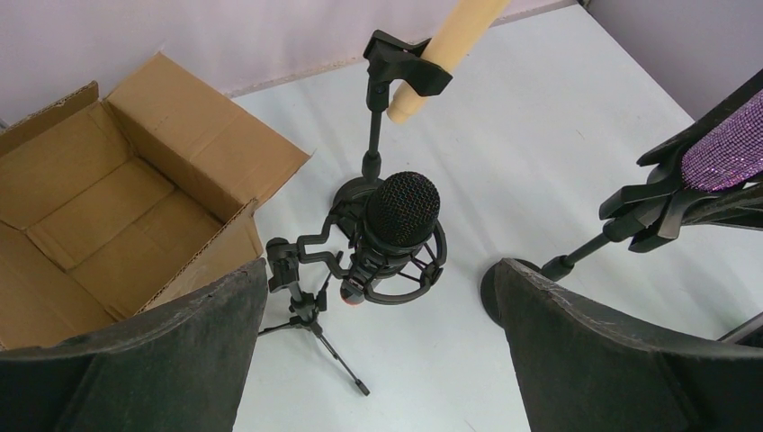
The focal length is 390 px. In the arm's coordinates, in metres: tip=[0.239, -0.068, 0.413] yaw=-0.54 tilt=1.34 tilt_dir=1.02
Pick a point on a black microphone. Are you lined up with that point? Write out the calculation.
Black microphone: at (396, 224)
Going straight down, the gripper lands at: (365, 368)
Offset right in the picture ≈ 0.014 m
Offset up in the picture ≈ 0.058 m
Picture right, in the arm's axes = (cos(yaw), sin(yaw)) = (cos(-0.54), sin(-0.54)) = (0.858, -0.514)
Picture up, in the arm's axes = (-sin(yaw), cos(yaw)) = (0.514, 0.858)
Move = offset right × picture right + offset up × picture up = 0.014 × (0.858, -0.514) + 0.058 × (0.514, 0.858) = (0.042, 0.043) m
Goal = tip + move = (0.239, -0.068) + (0.042, 0.043) = (0.281, -0.025) m
Distance to move = √(0.042² + 0.043²) = 0.060 m
Lined up (within 0.02 m)? 0.060 ≥ 0.02, so no
